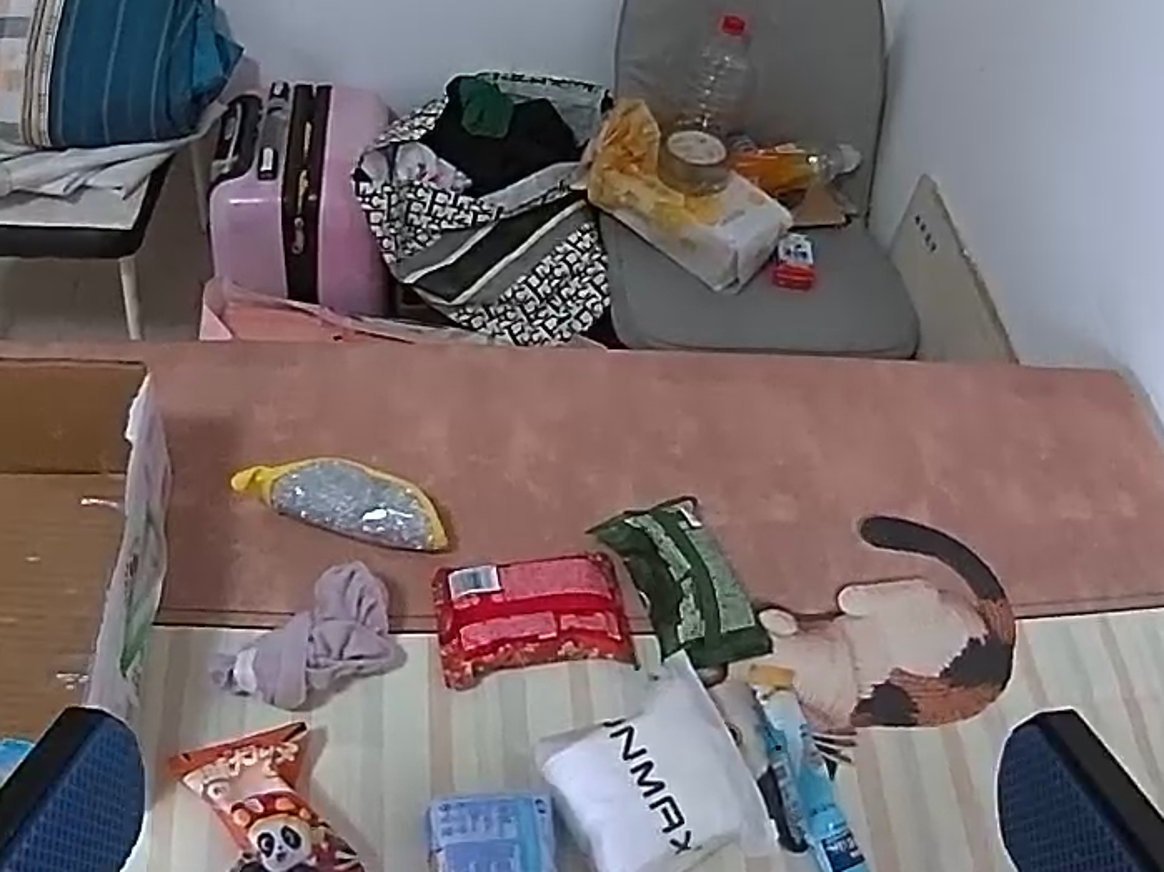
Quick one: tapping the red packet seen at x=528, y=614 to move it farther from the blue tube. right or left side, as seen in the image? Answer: right
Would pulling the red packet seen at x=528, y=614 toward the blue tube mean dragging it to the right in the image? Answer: yes
